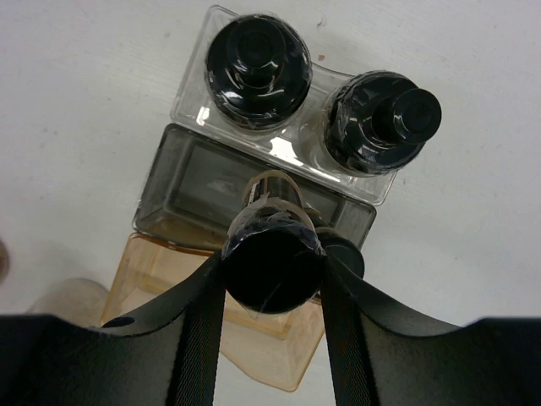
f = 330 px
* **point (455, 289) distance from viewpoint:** 0.324m
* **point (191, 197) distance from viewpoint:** 0.292m
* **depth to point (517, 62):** 0.288m
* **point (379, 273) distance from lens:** 0.317m
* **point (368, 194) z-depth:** 0.238m
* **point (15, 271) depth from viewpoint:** 0.298m
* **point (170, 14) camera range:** 0.267m
